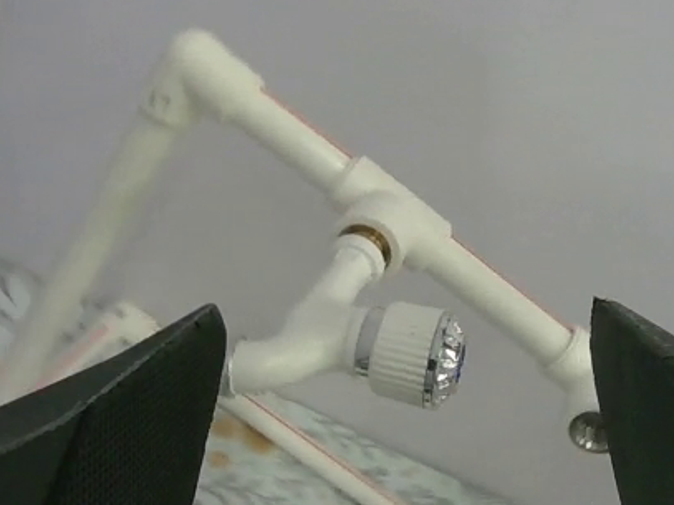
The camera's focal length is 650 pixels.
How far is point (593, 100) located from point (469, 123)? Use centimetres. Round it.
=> roughly 11 cm
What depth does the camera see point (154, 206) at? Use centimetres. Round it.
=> I'd say 64 cm.
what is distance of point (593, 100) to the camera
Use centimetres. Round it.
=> Estimated at 53 cm.
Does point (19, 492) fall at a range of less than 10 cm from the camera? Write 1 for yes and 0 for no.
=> 1
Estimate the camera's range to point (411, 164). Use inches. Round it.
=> 23 in, roughly.
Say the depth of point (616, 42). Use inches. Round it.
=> Approximately 20 in.
